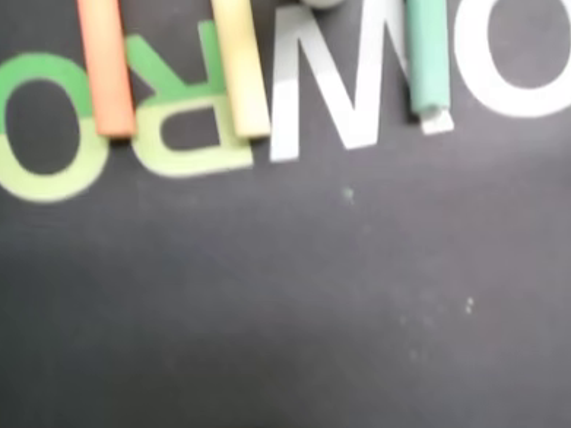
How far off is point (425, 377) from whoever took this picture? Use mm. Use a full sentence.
In this image, the depth of point (425, 377) is roughly 138 mm.
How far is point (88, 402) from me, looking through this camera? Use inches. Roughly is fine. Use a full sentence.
Measured from the camera, point (88, 402) is 6 in away.
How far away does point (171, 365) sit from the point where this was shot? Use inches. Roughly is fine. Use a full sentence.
The z-distance from the camera to point (171, 365) is 6 in.
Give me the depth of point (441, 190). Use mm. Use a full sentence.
Point (441, 190) lies at roughly 134 mm from the camera.
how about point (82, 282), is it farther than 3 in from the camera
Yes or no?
yes
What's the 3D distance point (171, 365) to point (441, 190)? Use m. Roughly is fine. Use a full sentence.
Going straight from point (171, 365) to point (441, 190) covers 0.09 m.
